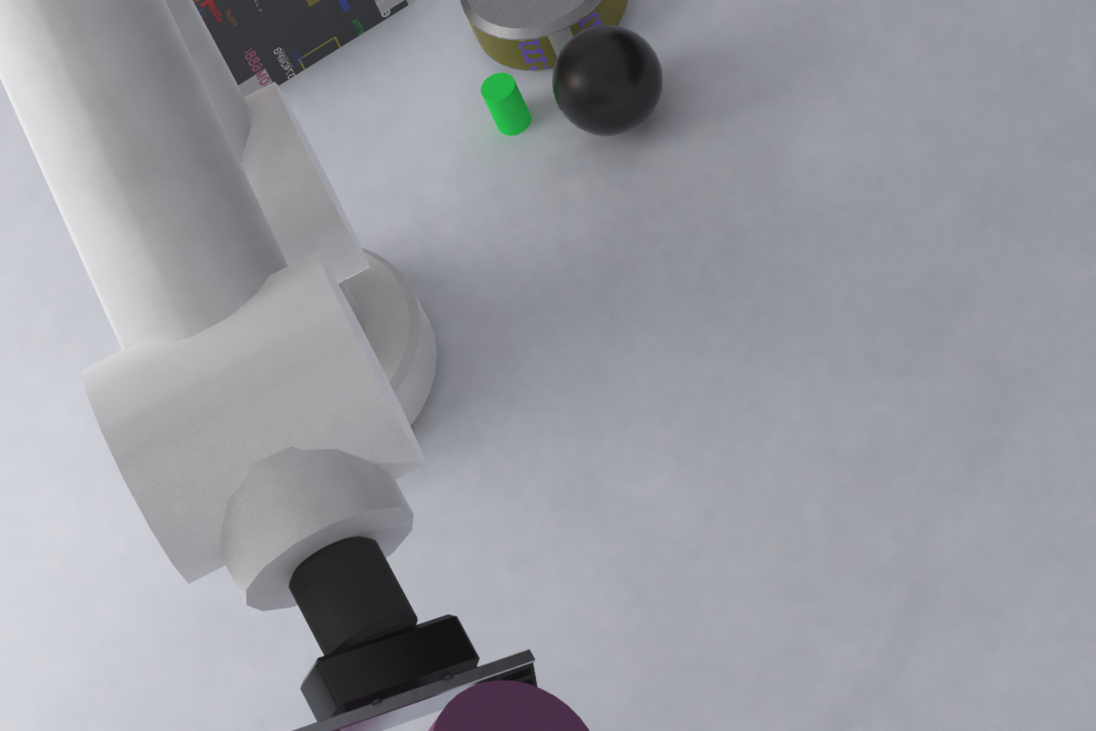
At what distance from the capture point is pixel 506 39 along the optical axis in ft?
6.410

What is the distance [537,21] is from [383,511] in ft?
1.643

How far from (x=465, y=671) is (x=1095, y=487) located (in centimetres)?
36.7

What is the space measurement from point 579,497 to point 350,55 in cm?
33.3

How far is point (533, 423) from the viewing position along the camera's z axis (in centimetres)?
184.6

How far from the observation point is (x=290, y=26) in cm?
199.8

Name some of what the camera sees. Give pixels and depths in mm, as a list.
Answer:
- cap [506,104]: 1935 mm

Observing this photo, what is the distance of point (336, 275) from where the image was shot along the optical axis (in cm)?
177.7

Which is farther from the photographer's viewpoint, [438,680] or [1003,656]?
[1003,656]

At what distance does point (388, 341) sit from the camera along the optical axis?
1.856 meters

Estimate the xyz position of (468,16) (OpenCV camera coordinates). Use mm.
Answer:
(-41, -182, 1968)

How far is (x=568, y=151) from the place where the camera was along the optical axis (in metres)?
1.938

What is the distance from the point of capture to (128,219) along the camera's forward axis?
60.49 inches

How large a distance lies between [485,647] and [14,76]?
1.254ft

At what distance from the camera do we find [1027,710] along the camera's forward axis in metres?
1.677

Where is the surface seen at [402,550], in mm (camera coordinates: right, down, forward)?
(-70, 90, 1825)

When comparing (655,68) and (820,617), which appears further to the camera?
(655,68)

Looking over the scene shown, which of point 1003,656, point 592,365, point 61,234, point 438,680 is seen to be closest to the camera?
point 438,680
